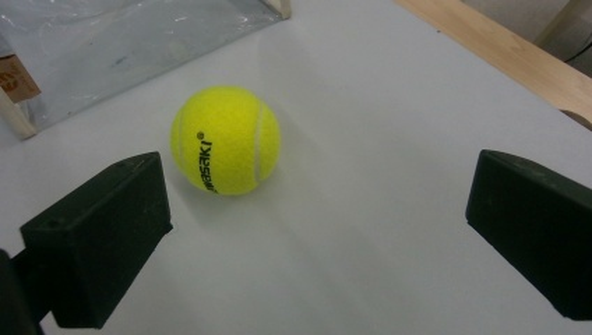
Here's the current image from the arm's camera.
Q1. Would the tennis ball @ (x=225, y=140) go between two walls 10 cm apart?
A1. yep

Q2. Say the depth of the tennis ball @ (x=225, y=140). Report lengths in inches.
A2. 6.3 in

